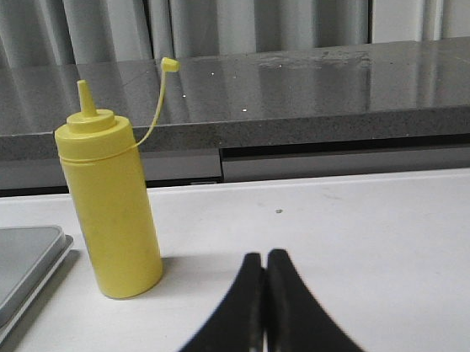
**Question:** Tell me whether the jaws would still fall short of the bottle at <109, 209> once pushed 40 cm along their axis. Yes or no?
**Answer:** no

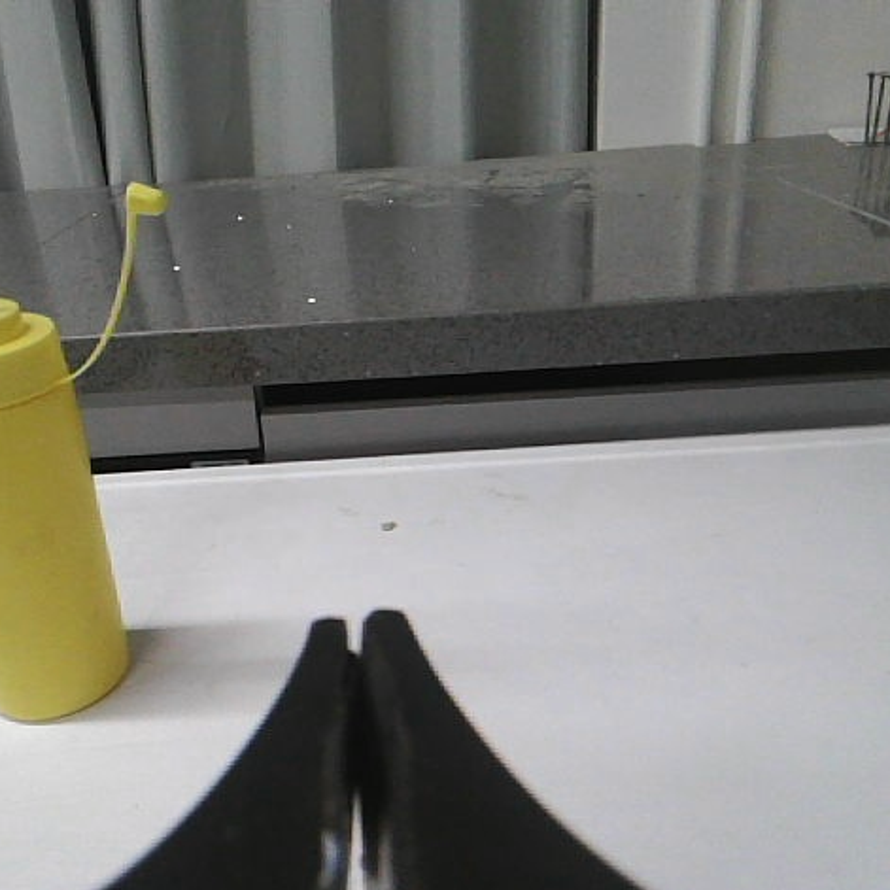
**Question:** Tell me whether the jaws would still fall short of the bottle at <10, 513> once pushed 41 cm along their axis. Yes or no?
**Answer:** no

